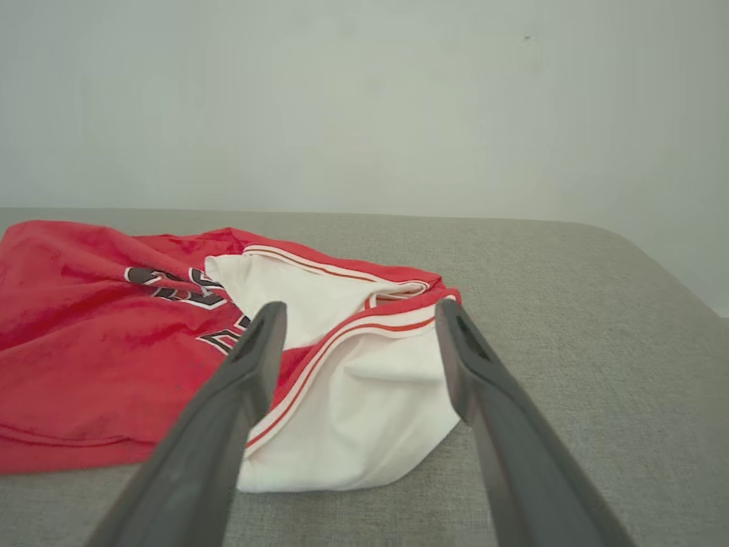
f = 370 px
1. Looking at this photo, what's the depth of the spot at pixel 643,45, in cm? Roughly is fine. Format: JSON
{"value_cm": 52}
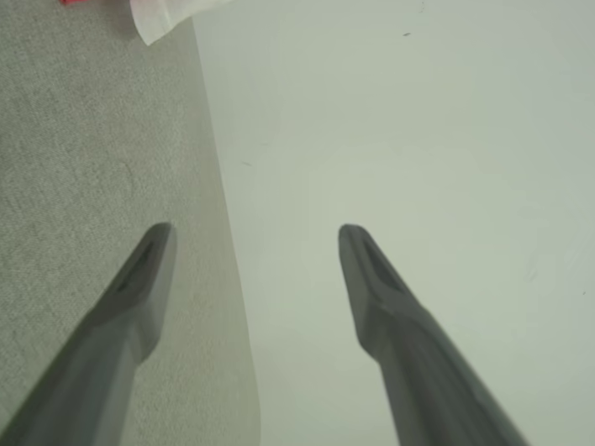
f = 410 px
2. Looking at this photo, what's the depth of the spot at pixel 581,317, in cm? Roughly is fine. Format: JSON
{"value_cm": 83}
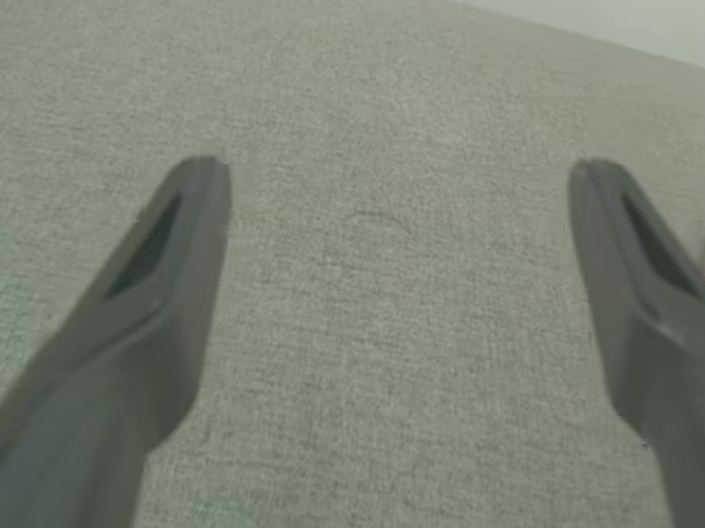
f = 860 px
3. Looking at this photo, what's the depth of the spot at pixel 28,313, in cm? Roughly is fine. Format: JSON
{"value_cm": 23}
